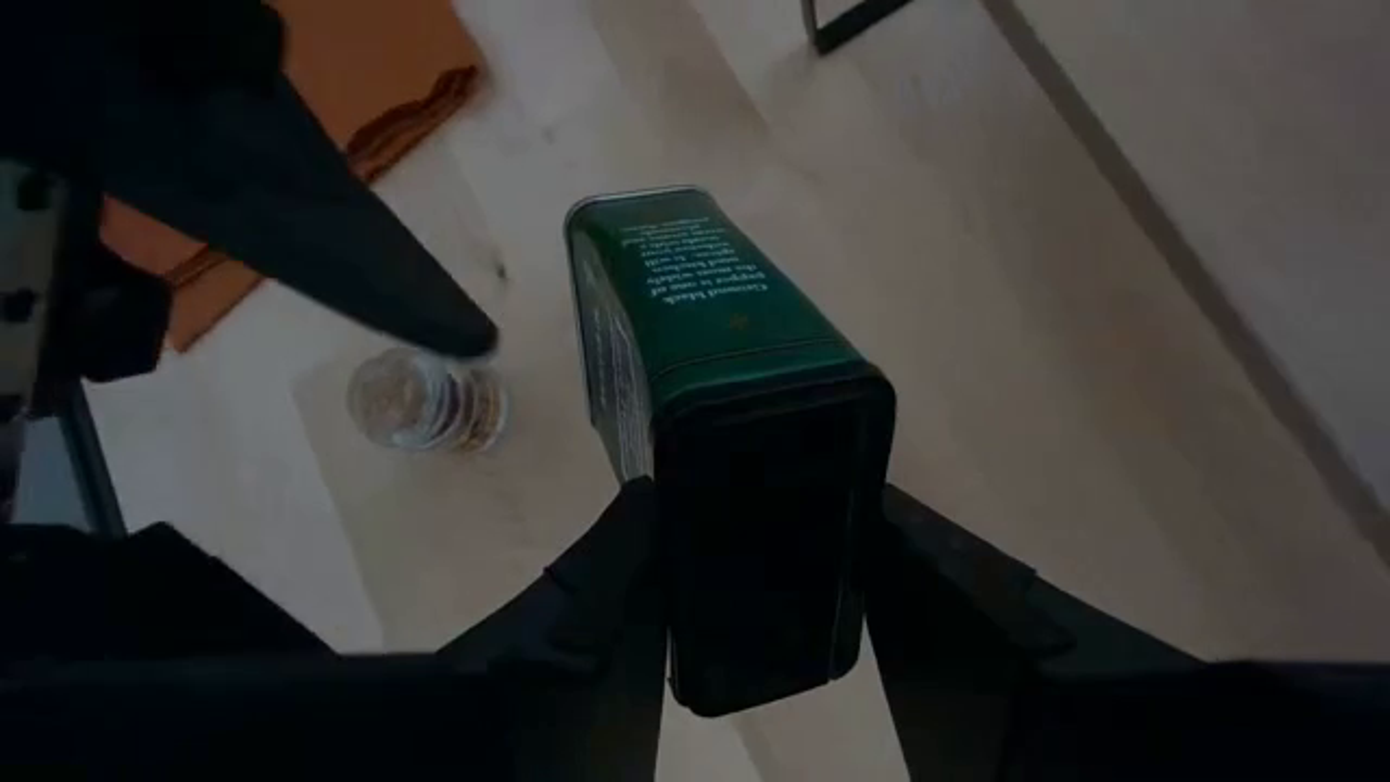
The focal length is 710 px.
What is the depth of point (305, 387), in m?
0.341
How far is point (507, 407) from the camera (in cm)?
31.3
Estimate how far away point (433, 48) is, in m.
0.330
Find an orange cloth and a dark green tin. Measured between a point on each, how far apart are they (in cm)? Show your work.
Orange cloth: at (383, 61), depth ~ 33.6 cm
Dark green tin: at (741, 400), depth ~ 8.3 cm
Offset in the image plane ~ 22.6 cm
Depth offset = 33.6 - 8.3 = 25.3 cm
Total distance = sqrt(offset in the image plane**2 + depth offset**2) = sqrt(22.6**2 + 25.3**2) = 33.9 cm
